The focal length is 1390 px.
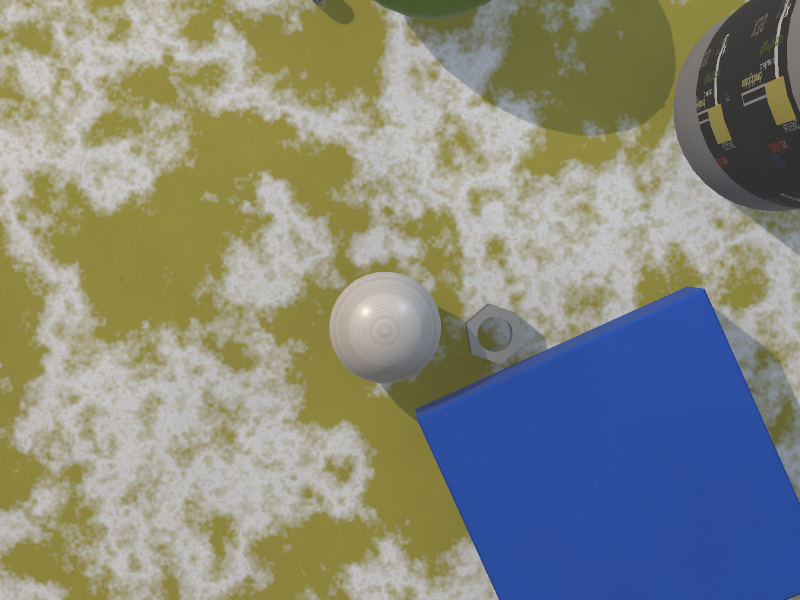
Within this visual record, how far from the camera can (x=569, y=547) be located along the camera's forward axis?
488mm

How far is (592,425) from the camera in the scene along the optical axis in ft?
1.596

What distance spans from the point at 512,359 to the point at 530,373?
31 mm

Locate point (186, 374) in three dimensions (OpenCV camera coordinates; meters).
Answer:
(-0.079, 0.028, 0.516)

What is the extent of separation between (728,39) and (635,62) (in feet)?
0.251

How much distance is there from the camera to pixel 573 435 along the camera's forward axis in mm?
487

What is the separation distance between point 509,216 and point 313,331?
0.084 meters

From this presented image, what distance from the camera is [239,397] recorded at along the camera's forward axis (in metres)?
0.517

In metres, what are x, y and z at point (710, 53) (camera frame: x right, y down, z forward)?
(0.103, -0.082, 0.461)

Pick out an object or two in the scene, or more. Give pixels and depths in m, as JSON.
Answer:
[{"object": "nut", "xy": [506, 349], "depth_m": 0.506}]

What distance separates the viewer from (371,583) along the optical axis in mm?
519

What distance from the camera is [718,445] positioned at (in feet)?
1.597

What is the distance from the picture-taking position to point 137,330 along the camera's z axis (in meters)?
0.516

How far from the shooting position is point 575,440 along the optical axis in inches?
19.16

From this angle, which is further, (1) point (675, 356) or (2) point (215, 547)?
(2) point (215, 547)

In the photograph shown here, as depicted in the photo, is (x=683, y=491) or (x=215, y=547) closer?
(x=683, y=491)

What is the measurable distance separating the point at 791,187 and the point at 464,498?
155 millimetres
